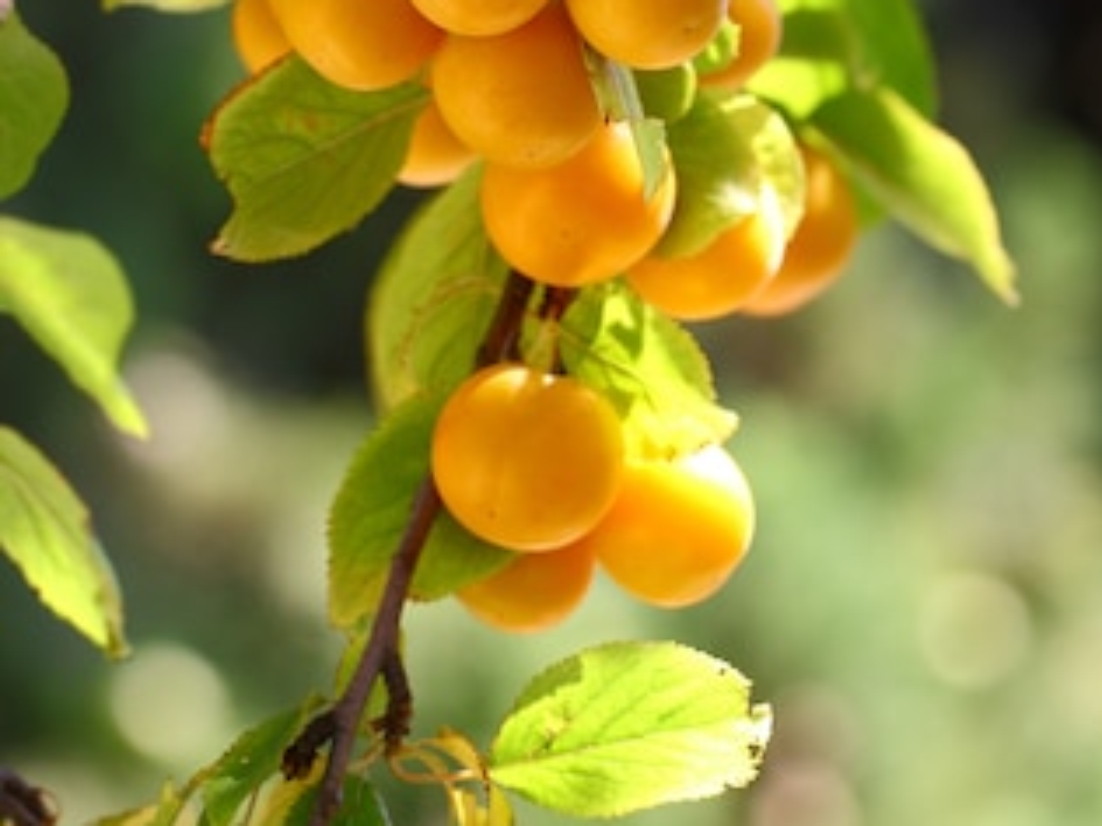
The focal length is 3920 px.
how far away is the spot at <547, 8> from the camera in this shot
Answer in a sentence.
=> The spot at <547, 8> has a depth from the camera of 47.0cm.
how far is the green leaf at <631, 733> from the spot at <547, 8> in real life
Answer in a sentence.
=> The straight-line distance between the spot at <547, 8> and the green leaf at <631, 733> is 9.5cm.
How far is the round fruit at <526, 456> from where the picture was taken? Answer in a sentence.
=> The range from the camera to the round fruit at <526, 456> is 48.4cm.
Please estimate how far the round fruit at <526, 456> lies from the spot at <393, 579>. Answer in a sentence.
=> The round fruit at <526, 456> and the spot at <393, 579> are 2.7cm apart.
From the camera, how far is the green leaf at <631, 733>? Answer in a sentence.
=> The distance from the camera to the green leaf at <631, 733> comes out to 49.5cm.
